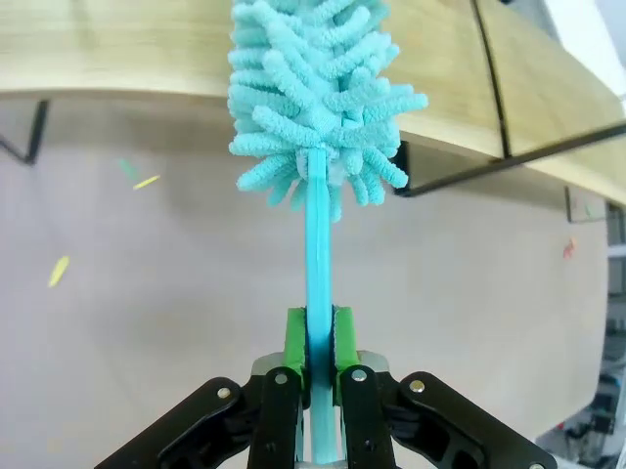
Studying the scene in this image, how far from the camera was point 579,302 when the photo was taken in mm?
550

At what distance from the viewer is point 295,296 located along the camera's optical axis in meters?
0.35

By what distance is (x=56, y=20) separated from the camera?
0.461ft

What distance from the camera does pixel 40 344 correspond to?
257 mm

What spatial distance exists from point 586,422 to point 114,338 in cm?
195.0

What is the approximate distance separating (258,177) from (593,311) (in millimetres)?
771

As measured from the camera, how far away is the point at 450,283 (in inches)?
16.71

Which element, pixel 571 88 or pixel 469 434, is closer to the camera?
pixel 469 434

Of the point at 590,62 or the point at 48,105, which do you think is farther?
the point at 590,62

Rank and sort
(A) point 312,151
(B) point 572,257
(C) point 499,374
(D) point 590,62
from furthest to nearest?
(D) point 590,62, (B) point 572,257, (C) point 499,374, (A) point 312,151

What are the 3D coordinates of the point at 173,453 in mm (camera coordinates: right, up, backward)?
(-36, -55, -74)

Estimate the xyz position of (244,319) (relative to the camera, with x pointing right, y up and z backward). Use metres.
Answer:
(-0.067, -0.077, -0.332)

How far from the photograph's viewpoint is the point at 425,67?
23.2 cm

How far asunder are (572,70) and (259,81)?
0.44 meters

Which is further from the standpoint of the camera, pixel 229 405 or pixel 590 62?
pixel 590 62

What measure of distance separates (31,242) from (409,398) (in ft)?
1.12

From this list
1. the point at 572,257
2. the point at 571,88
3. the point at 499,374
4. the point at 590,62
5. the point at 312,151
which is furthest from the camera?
the point at 590,62

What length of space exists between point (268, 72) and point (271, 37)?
0.01 meters

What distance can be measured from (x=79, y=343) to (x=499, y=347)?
0.53 metres

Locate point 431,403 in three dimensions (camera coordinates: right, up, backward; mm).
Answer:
(34, -47, -91)

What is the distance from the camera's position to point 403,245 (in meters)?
0.40

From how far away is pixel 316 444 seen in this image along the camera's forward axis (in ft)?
0.41

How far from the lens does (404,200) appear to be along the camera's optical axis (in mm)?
406
